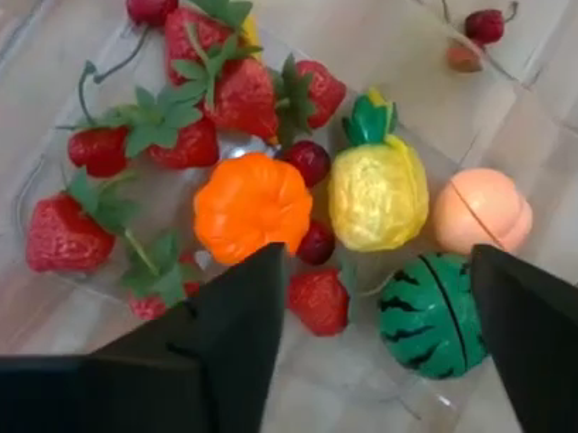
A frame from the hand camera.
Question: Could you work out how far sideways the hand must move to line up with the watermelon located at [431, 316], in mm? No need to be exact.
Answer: 32 mm to the right

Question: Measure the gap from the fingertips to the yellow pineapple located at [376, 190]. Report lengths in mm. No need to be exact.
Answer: around 98 mm

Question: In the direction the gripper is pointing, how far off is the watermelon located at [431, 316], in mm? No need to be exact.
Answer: around 77 mm

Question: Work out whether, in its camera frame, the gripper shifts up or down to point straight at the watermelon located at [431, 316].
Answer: down

